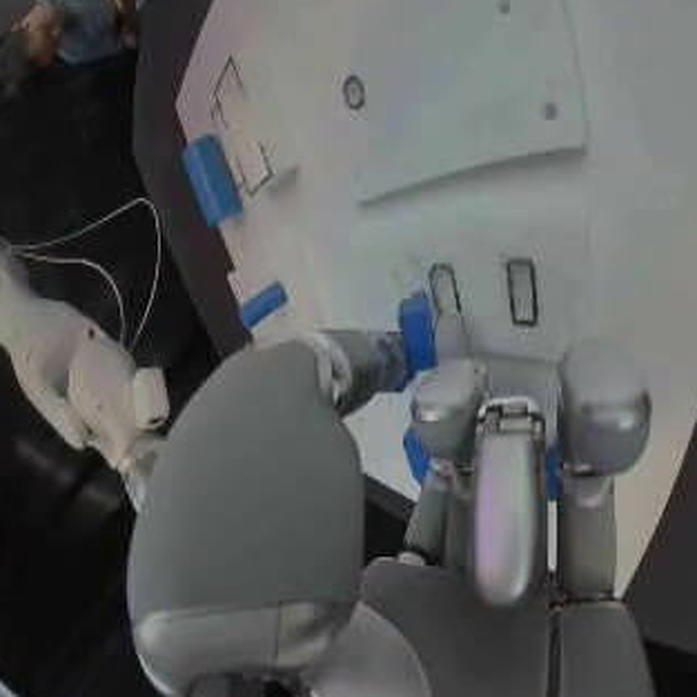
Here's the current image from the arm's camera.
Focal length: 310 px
Point [486, 105] appears at a camera distance of 0.083 m.
The distance between the lens and point [270, 292] is 0.230 m.
Point [560, 234] sits 0.086 m from the camera.
Seen from the camera, point [524, 177] lies further off than point [586, 145] by about 0.021 m.
Point [615, 212] and point [560, 234] sit about 0.021 m from each other.
Point [586, 145] and point [504, 197] are 0.035 m apart.
The vector from point [524, 177] to point [270, 292] has a length of 0.185 m.
